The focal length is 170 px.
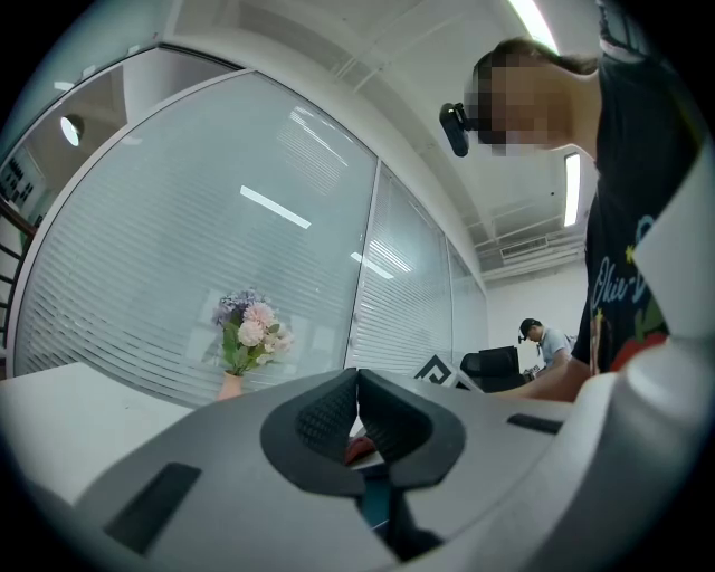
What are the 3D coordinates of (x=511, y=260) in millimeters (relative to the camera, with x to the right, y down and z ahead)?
(2986, -495, 2564)

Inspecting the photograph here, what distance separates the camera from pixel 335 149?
81.1cm

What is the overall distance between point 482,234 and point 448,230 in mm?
1573

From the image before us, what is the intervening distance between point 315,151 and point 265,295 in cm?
75.3

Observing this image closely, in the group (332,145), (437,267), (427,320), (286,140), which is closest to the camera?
(286,140)

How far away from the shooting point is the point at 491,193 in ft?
6.635

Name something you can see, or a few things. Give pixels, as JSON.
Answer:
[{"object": "person", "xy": [535, 334]}]

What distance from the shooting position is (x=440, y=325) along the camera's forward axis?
120.5 centimetres

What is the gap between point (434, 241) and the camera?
57.49 inches

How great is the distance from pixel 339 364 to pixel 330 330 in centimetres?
13.3

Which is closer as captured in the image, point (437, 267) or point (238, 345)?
point (238, 345)

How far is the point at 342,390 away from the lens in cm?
8.5

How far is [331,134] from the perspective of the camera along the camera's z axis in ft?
2.674

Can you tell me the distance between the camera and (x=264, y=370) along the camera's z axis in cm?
42.0

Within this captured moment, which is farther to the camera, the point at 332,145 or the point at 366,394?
the point at 332,145

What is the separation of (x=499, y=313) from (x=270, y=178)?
3.691 metres

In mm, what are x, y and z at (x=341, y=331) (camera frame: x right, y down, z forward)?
(-57, 168, 615)

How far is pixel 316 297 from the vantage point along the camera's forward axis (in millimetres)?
577
